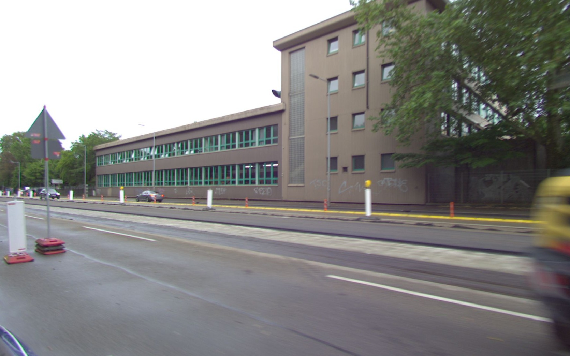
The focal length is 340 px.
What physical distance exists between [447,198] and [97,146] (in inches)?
3089

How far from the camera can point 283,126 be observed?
118 ft

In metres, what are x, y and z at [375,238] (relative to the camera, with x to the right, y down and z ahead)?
(2.52, 1.64, 9.42)

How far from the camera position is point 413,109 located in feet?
73.6

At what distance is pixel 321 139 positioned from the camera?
107 ft

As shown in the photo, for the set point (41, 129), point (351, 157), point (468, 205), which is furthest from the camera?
point (351, 157)

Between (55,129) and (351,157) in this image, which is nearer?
(55,129)

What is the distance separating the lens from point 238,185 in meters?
41.2

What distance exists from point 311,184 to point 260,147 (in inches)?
343

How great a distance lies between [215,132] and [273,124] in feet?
35.0

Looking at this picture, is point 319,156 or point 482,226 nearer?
point 482,226

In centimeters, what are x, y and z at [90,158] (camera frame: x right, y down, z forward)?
(-4154, -396, 7397)

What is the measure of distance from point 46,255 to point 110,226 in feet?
23.2

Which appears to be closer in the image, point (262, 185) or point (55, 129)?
point (55, 129)

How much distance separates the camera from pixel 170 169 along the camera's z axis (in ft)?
171

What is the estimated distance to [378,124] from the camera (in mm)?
26162

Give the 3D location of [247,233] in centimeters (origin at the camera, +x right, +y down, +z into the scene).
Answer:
(-128, 183, 1168)

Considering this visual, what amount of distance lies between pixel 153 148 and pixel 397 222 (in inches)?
1996

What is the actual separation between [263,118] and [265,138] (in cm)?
213

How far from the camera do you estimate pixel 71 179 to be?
78179 millimetres

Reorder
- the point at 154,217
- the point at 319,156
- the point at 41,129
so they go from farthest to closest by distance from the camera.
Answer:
the point at 319,156
the point at 154,217
the point at 41,129

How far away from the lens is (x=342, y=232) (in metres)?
10.7

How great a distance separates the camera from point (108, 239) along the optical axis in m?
10.6
